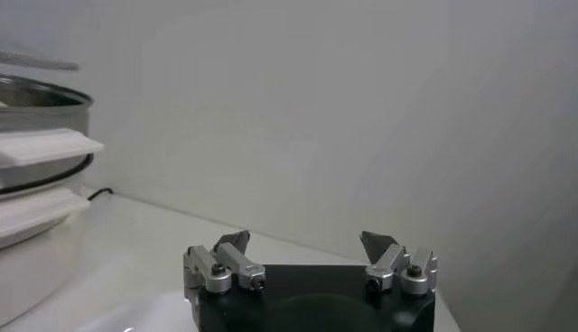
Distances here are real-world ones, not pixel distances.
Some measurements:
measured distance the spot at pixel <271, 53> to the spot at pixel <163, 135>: 0.260 m
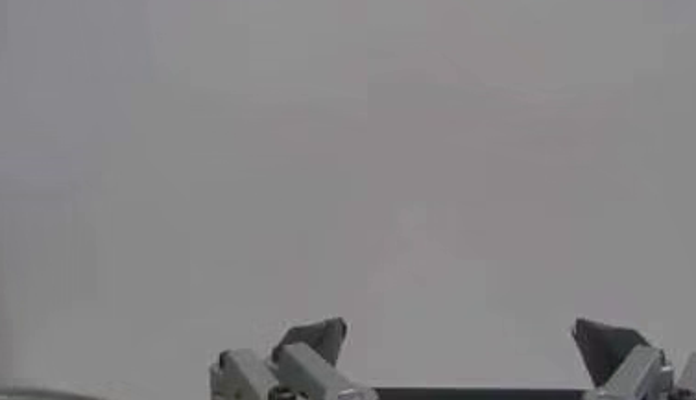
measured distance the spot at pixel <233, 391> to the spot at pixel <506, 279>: 0.306 m
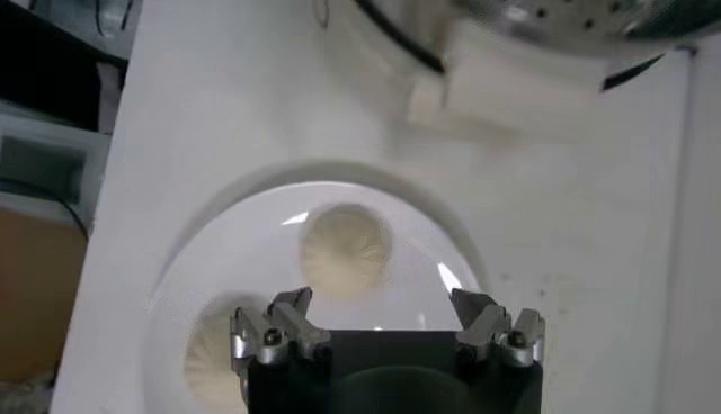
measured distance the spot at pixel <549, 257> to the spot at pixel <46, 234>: 1.235 m
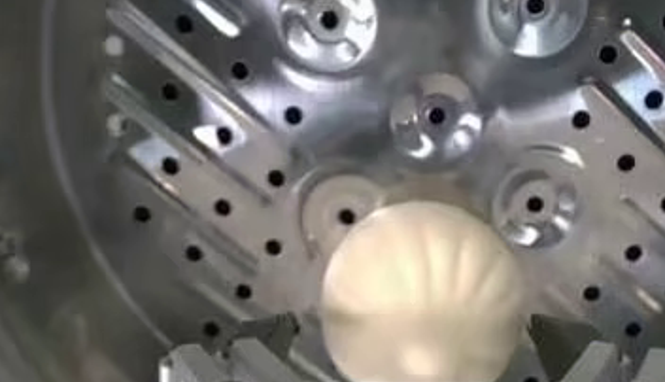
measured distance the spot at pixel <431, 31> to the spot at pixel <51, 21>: 0.134 m
